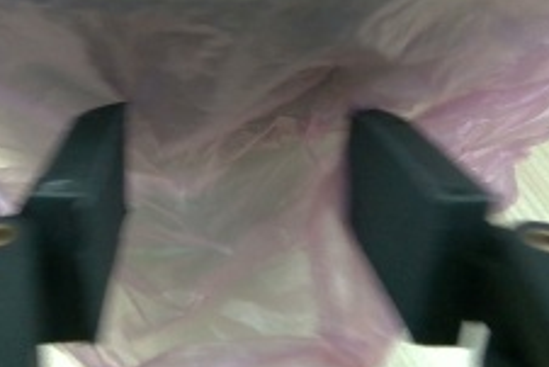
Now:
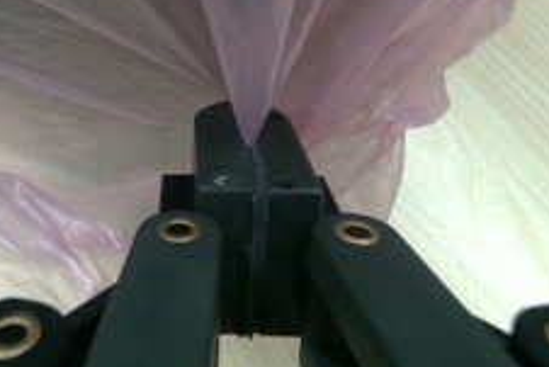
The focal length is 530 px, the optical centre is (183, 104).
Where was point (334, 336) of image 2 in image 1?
on the gripper
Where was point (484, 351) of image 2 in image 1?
on the gripper
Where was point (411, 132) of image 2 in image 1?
hidden
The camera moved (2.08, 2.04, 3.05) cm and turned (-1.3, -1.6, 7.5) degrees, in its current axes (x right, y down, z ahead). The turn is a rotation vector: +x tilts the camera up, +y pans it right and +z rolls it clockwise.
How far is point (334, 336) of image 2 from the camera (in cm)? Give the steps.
In image 1: it moves with the camera, so can't triangulate
Estimated depth ≈ 6.9 cm
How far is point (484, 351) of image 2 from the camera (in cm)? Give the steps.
In image 1: it moves with the camera, so can't triangulate
Estimated depth ≈ 5.1 cm
